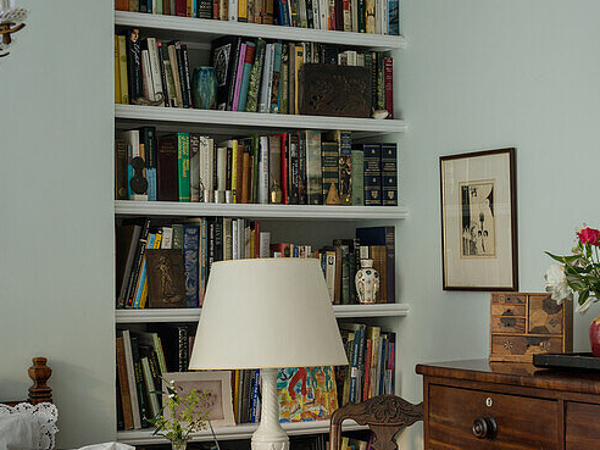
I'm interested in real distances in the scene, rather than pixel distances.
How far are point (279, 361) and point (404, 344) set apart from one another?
103cm

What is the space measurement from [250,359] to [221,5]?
53.2 inches

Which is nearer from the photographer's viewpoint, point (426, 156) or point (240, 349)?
point (240, 349)

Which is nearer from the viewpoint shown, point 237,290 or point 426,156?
point 237,290

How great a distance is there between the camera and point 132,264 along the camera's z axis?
3.85 meters

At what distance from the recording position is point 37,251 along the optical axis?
3.59 meters

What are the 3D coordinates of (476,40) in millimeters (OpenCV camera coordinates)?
(598, -626, 3949)

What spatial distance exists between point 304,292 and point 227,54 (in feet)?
3.50

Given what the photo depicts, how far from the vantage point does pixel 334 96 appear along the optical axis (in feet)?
13.7

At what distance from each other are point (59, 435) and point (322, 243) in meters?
1.39

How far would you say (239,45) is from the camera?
4.07 meters

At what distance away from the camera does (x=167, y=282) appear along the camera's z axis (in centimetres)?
389

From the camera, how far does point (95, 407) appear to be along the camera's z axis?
12.0ft

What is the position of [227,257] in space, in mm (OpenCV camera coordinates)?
(-258, 117, 4018)

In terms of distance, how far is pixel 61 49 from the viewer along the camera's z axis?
12.0 ft

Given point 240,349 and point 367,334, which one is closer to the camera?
point 240,349

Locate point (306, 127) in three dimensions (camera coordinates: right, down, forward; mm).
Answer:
(23, -353, 4153)

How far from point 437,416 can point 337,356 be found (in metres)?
0.39

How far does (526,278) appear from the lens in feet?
12.2

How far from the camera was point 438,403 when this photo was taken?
3.22m

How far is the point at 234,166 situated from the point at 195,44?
0.51m
